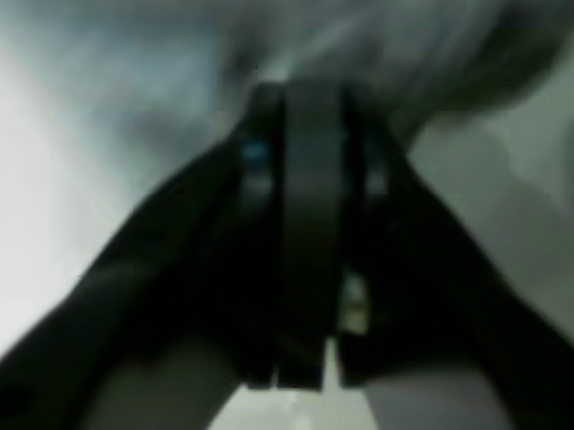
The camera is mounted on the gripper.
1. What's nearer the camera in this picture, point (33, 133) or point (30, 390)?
point (30, 390)
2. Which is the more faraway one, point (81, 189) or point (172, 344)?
point (81, 189)
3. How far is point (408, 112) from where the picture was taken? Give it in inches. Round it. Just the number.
6
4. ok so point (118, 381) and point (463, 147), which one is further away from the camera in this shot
point (463, 147)
